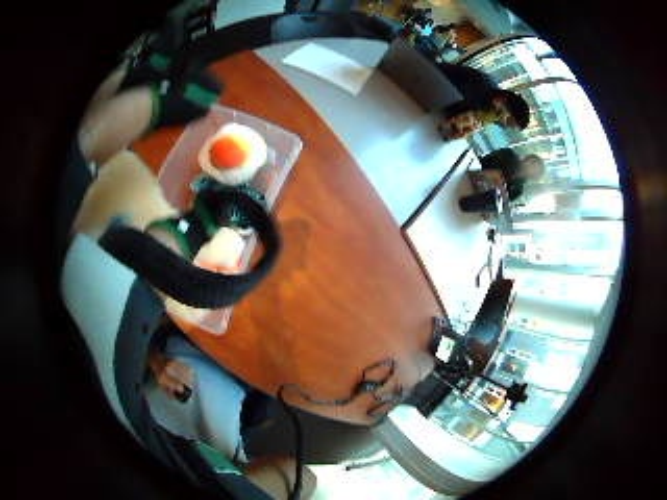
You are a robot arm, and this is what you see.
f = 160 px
<question>Please tell me the depth of the point at (x=274, y=203) as seen from the camera.
A) 0.564 m B) 0.304 m</question>
<answer>B)</answer>
<question>Please tell me the depth of the point at (x=359, y=334) as seen from the camera.
A) 0.392 m B) 0.264 m C) 0.177 m</question>
<answer>A)</answer>
<question>Please tell me the depth of the point at (x=309, y=232) as seen from the camera.
A) 0.151 m B) 0.102 m C) 0.334 m D) 0.224 m</question>
<answer>C)</answer>
<question>Please tell me the depth of the point at (x=288, y=240) as seen from the camera.
A) 0.587 m B) 0.318 m C) 1.083 m</question>
<answer>B)</answer>
<question>Please tell me the depth of the point at (x=326, y=267) as seen from the camera.
A) 0.350 m B) 0.999 m C) 0.591 m</question>
<answer>A)</answer>
<question>Please tell me the depth of the point at (x=440, y=305) as seen from the camera.
A) 0.523 m B) 0.866 m C) 1.434 m D) 2.374 m</question>
<answer>A)</answer>
